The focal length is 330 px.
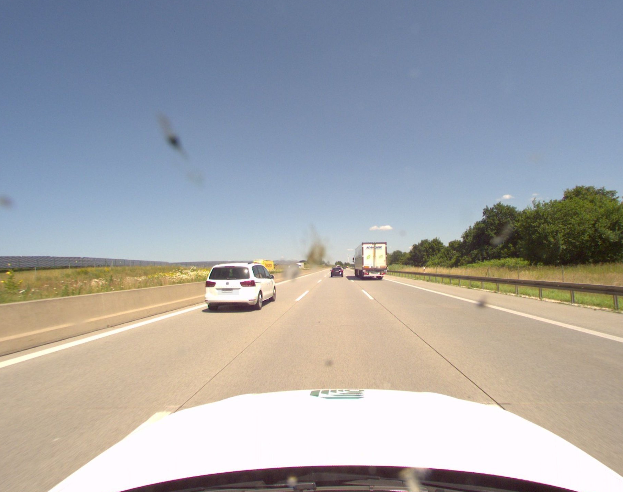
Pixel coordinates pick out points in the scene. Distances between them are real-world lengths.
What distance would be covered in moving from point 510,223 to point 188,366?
62.1 meters

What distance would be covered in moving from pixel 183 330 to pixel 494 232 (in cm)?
6633

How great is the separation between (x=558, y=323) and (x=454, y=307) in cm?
360

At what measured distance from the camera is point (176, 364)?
5288mm

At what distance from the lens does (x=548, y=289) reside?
50.7 ft

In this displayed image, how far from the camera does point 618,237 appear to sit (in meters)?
30.0

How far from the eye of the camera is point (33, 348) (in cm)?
670

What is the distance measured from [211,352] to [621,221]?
40.0 meters

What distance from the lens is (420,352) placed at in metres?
5.54

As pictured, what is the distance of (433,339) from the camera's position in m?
6.47

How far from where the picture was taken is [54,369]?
5.23 meters

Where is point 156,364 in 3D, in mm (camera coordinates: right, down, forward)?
(-2428, 1859, 5341)

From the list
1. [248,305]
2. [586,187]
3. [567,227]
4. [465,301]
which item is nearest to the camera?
[248,305]

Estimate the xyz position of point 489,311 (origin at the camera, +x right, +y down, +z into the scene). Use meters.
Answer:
(5.69, 2.07, 10.11)

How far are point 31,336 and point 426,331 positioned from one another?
8172mm

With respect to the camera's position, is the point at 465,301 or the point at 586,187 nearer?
the point at 465,301

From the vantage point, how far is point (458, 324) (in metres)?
7.99

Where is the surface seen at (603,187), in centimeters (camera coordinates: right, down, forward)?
(3944, -780, 4275)

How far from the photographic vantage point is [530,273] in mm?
26470

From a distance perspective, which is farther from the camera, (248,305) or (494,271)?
(494,271)

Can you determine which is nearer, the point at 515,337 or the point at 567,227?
the point at 515,337

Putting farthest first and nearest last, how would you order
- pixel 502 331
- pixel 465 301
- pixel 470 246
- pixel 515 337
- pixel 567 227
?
pixel 470 246 → pixel 567 227 → pixel 465 301 → pixel 502 331 → pixel 515 337

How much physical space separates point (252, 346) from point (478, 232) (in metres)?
73.1
